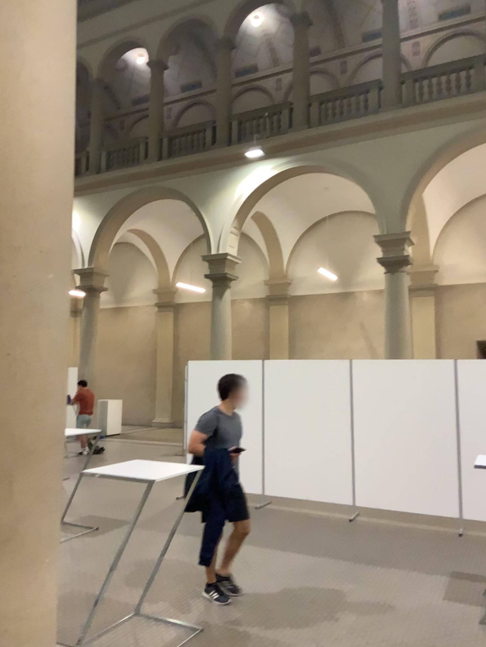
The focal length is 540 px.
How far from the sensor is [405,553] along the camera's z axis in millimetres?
4871

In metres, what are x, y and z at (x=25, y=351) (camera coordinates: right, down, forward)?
(-0.98, 0.16, 2.44)

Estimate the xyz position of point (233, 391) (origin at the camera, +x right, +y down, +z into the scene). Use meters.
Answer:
(-0.07, 0.59, 4.22)

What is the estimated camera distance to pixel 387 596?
4113 mm

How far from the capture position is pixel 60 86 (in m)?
2.65

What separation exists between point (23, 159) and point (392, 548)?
4506 millimetres

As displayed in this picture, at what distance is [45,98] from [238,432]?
107 inches

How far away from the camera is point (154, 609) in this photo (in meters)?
3.88

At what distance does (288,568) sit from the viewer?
181 inches

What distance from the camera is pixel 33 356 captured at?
246cm

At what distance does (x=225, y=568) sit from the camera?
414 cm

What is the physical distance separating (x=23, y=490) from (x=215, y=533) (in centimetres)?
200

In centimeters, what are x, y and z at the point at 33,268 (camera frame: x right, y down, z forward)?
(-97, -23, 249)

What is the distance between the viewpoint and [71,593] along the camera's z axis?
4.12 m

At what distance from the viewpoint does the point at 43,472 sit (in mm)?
2453
